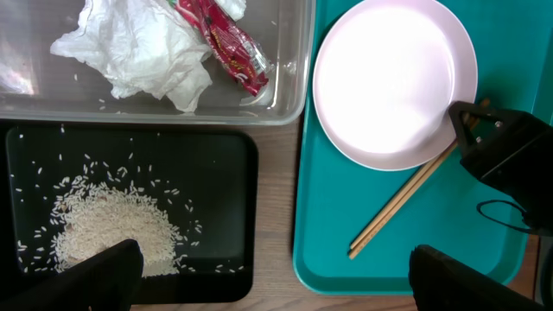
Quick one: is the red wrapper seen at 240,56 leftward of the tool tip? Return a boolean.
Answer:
True
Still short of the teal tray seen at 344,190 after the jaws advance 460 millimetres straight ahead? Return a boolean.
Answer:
False
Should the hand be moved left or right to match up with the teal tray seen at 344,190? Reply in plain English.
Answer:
To center on the teal tray seen at 344,190, the arm must translate right.
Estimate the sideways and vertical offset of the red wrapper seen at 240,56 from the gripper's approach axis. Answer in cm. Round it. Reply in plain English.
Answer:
In the gripper's own frame, pointing the fingers straight at the red wrapper seen at 240,56 calls for a shift of 3 centimetres to the left and 4 centimetres up.
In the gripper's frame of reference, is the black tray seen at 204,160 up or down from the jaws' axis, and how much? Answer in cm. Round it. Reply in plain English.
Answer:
The gripper's vertical error to the black tray seen at 204,160, expressed in its own frame, is 7 centimetres down.
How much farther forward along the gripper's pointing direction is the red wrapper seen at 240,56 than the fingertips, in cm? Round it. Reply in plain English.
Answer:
The axial distance from the jaws to the red wrapper seen at 240,56 is 21 centimetres.
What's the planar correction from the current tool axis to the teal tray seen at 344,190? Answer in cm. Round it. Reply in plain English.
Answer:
In gripper coordinates, pointing the fingers straight at the teal tray seen at 344,190 calls for a shift of 8 centimetres to the right and 11 centimetres down.
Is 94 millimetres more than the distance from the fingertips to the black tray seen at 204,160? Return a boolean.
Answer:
False
